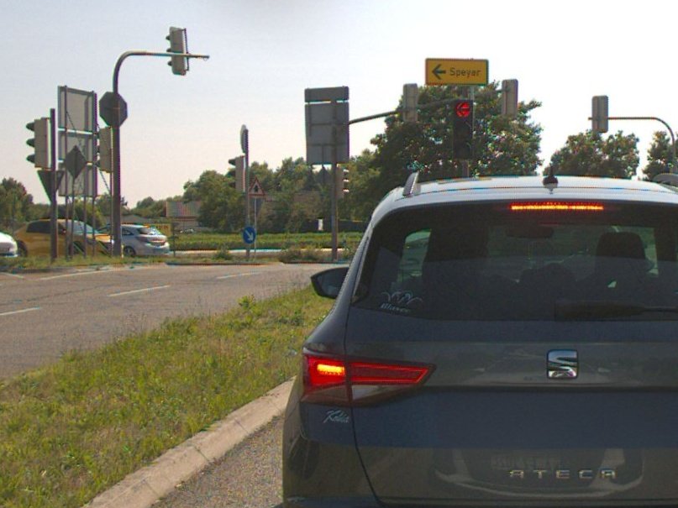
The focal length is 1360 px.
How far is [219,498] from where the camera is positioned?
7.20 metres

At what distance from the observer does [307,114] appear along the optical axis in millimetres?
53259

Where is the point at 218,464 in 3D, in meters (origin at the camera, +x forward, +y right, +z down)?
(8.07, -0.69, 1.16)

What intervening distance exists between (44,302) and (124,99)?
16056 mm

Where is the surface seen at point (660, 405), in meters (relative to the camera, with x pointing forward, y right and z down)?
(3.99, 0.96, 0.43)

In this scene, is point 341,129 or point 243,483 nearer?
point 243,483

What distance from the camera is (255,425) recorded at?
9302 millimetres

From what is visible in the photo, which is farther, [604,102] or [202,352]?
[604,102]

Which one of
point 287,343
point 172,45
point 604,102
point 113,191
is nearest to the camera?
point 287,343

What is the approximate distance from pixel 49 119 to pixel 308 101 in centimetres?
2047

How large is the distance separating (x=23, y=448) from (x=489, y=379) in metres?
4.39

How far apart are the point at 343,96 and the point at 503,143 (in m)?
17.0

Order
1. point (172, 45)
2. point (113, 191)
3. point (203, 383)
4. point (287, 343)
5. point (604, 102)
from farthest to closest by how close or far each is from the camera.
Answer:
1. point (604, 102)
2. point (172, 45)
3. point (113, 191)
4. point (287, 343)
5. point (203, 383)

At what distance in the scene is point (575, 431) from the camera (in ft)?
13.1

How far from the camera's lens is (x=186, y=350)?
502 inches

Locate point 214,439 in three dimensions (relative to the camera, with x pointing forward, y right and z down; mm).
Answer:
(8534, -752, 1085)

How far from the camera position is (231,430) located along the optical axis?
886 cm

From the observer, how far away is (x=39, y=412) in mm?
8520

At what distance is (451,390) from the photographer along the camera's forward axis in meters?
4.01

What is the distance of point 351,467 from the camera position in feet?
13.3

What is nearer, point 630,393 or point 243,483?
point 630,393

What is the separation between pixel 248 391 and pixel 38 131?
2453 cm

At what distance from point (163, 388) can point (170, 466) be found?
2.47m
